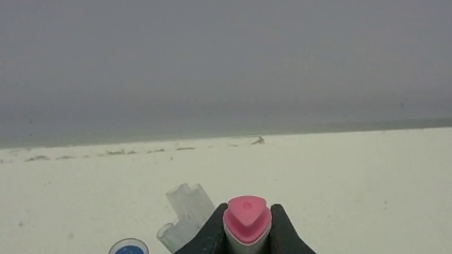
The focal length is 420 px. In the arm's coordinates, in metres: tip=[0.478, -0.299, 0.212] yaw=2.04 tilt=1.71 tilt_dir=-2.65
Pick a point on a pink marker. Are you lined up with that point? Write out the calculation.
Pink marker: pixel (246, 217)
Spot straight below the gripper: below the image
Offset right in the image: about -0.004 m
Offset up in the image: about -0.019 m, ignoring height (the point only appears above the landing spot because of the viewpoint)
Image right, in the arm's axes = (cos(yaw), sin(yaw)) = (cos(2.04), sin(2.04)) = (-0.452, 0.892)
Image up, in the arm's axes = (-sin(yaw), cos(yaw)) = (-0.892, -0.452)
Move = offset right * image right + offset up * image up = -0.004 * (-0.452, 0.892) + (-0.019) * (-0.892, -0.452) = (0.019, 0.005) m
New position = tip + move = (0.478, -0.299) + (0.019, 0.005) = (0.497, -0.294) m
Distance to move = sqrt(0.019^2 + 0.005^2) = 0.01965 m
Lined up (within 0.02 m)? 0.01965 < 0.02, so yes
